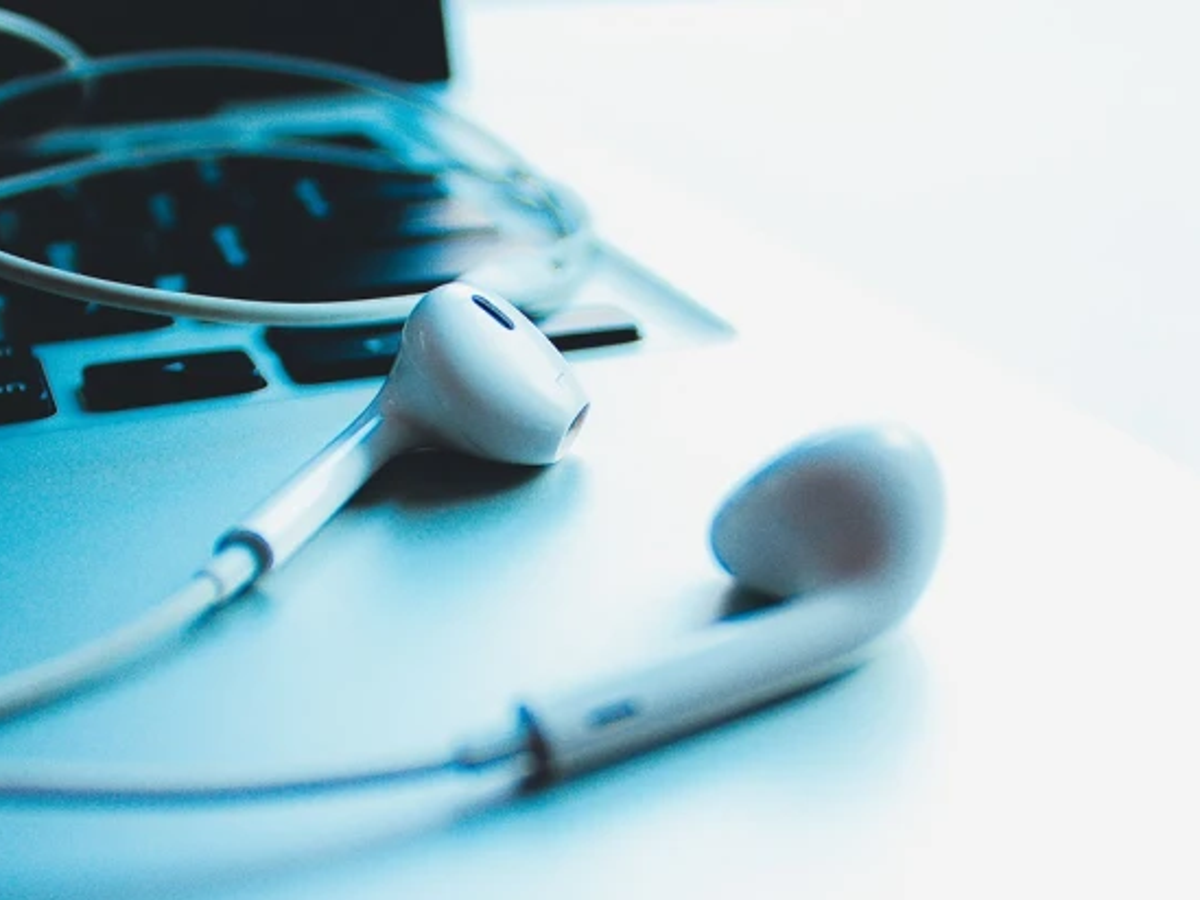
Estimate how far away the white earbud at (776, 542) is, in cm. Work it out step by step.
Edge pixels: (896, 427), (546, 782)
Actual size ≈ 3.8 cm
Apparent size = √((896 - 546)² + (782 - 427)²) = 499 px
Focal length ≈ 2540 px
Depth = focal length · actual size / apparent size = 2540 · 3.8 / 499 = 19.3 cm
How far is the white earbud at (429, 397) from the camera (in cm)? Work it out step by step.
Edge pixels: (494, 295), (257, 576)
Actual size ≈ 3.1 cm
Apparent size = √((494 - 257)² + (576 - 295)²) = 368 px
Depth = focal length · actual size / apparent size = 2540 · 3.1 / 368 = 21.4 cm
